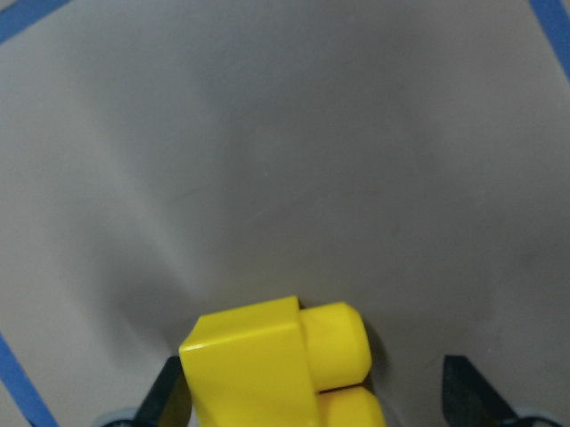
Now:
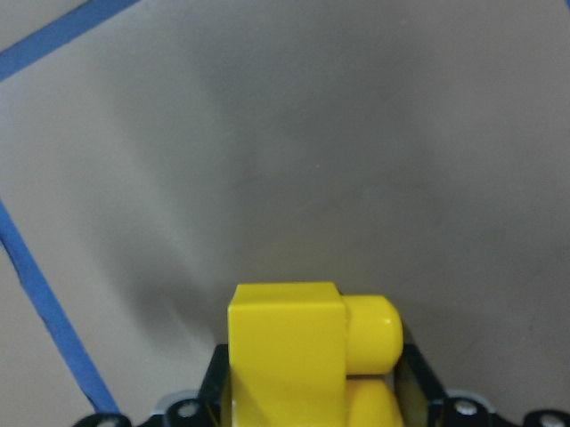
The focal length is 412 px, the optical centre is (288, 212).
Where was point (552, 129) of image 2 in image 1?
[536, 89]
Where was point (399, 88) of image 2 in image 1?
[355, 41]
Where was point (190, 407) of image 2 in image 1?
on the gripper
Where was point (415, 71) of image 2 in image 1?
[374, 21]
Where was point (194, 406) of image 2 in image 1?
on the gripper
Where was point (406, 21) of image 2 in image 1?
out of view
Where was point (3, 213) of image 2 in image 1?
out of view
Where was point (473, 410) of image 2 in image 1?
on the gripper
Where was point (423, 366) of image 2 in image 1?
on the gripper
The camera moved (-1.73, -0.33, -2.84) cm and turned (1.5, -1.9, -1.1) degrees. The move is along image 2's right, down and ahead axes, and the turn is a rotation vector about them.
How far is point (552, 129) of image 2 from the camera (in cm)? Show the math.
In image 1: (536, 89)
Lens distortion: small
With the camera's turn undone = (536, 89) rotated by (-1.5, 1.9, 1.1) degrees = (555, 103)
Disparity in y = 103 - 129 = -26 px
Pixels from centre = 103 - 212 = -109 px
Depth = (focal length * move down - pixels from centre * move ahead) / disparity = (412 * (-0.33) - (-109) * (-2.84)) / (-26) = (-135.96 - 309.56) / (-26) = -445.52 / (-26) = 17.1 cm
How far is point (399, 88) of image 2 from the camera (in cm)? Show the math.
In image 1: (355, 41)
Lens distortion: small
With the camera's turn undone = (355, 41) rotated by (-1.5, 1.9, 1.1) degrees = (371, 54)
Disparity in y = 54 - 88 = -34 px
Pixels from centre = 54 - 212 = -158 px
Depth = (focal length * move down - pixels from centre * move ahead) / disparity = (412 * (-0.33) - (-158) * (-2.84)) / (-34) = (-135.96 - 448.72) / (-34) = -584.68 / (-34) = 17.2 cm
